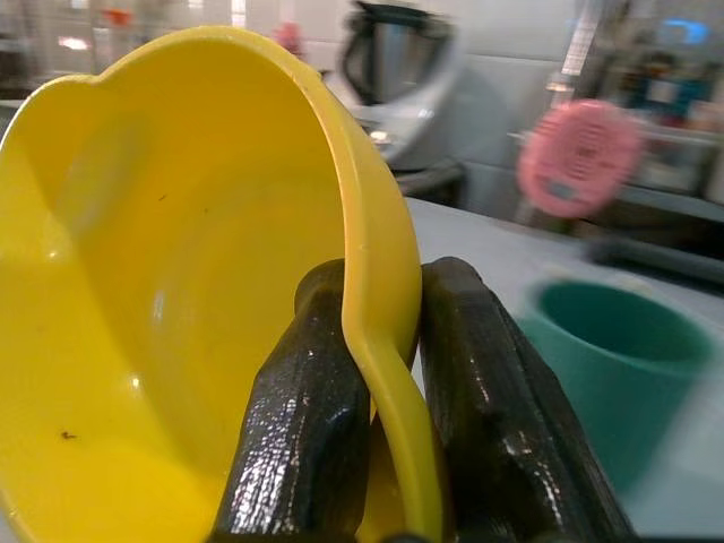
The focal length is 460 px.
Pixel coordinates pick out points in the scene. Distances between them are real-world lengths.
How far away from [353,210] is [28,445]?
135 millimetres

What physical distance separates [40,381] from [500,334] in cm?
15.1

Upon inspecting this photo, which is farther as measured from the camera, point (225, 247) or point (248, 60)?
point (225, 247)

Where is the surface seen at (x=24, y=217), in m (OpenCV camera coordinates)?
(-0.109, -0.015, 0.150)

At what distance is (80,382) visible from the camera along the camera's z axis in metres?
0.153

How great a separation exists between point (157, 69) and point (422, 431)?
0.099 m

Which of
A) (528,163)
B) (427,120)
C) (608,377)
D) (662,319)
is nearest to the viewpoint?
(608,377)

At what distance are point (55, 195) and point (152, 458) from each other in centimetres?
9.2

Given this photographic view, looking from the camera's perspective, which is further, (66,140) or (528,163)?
(528,163)

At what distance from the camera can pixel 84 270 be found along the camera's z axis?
16.1cm

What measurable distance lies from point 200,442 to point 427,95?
843 mm

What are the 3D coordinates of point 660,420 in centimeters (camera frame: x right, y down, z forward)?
(11.9, 6.3, 17.9)

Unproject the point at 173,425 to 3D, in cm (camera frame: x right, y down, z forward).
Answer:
(-6.3, 5.6, 15.6)

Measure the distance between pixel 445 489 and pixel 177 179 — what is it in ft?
0.421

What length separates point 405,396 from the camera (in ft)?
0.200

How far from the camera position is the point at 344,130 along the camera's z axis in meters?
0.072

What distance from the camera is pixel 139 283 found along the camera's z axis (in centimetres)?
16.5

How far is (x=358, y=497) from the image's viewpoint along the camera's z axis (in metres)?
0.060

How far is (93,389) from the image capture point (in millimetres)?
154

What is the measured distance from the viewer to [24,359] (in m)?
0.148

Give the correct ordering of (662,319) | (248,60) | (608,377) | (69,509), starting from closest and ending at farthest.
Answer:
(248,60) < (69,509) < (608,377) < (662,319)

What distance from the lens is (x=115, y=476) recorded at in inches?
5.47

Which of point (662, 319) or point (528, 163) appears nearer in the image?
point (662, 319)
